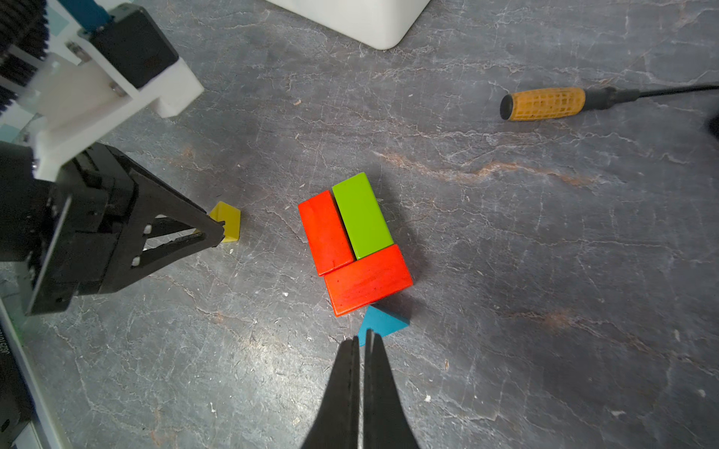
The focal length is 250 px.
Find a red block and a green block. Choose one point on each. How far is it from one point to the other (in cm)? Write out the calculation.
Red block: pixel (375, 276), depth ~ 18.1 cm
Green block: pixel (365, 225), depth ~ 19.3 cm
Gap in the image plane ~ 3.5 cm
Depth gap = 19.3 - 18.1 = 1.2 cm
Straight-line distance = sqrt(gap in the image plane**2 + depth gap**2) = sqrt(3.5**2 + 1.2**2) = 3.7 cm
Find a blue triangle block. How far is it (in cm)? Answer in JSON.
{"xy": [385, 323], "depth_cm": 17.2}
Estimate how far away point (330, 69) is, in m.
0.281
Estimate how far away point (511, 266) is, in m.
0.191
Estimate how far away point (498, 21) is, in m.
0.251
